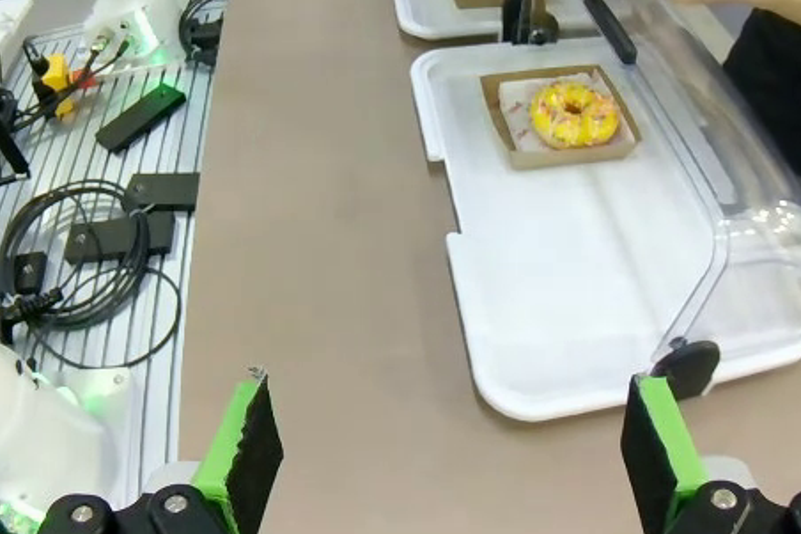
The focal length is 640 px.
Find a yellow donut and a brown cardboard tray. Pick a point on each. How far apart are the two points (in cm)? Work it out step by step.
Yellow donut: at (575, 116), depth ~ 65.0 cm
Brown cardboard tray: at (523, 160), depth ~ 63.3 cm
Offset in the image plane ~ 7.6 cm
Depth offset = 65.0 - 63.3 = 1.7 cm
Total distance = sqrt(offset in the image plane**2 + depth offset**2) = sqrt(7.6**2 + 1.7**2) = 7.8 cm
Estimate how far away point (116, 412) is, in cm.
62.9
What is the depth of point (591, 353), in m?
0.499
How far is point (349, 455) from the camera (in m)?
0.458
